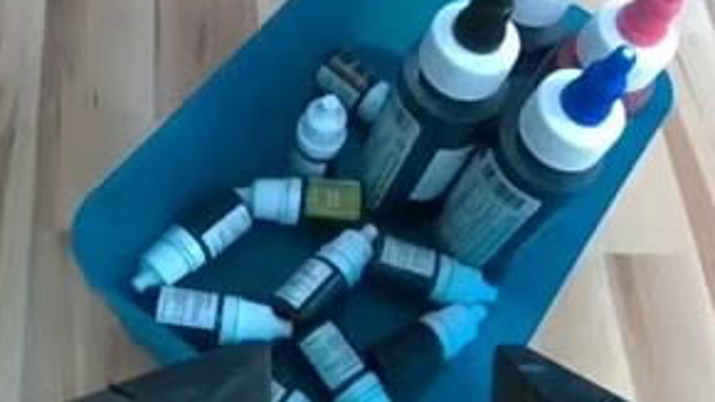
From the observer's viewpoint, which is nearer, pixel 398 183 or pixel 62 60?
pixel 398 183

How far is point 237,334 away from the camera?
0.268 m

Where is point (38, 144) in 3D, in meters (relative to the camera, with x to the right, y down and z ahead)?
(-0.121, -0.021, 0.298)

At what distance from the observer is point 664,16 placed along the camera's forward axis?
24.0 cm

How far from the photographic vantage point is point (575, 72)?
0.238 m

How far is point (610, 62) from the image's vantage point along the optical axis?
219mm

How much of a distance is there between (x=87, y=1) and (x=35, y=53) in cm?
3.3

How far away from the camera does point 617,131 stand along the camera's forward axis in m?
0.235

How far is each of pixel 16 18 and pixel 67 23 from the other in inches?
0.81

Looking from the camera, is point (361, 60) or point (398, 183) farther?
point (361, 60)

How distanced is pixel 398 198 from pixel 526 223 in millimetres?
51

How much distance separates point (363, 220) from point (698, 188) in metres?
0.151

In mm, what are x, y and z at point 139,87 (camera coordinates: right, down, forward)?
(-88, -45, 318)

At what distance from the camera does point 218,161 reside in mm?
279

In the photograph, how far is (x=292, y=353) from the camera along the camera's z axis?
27.8cm

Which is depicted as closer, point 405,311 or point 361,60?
point 405,311

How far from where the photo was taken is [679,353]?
1.029 ft
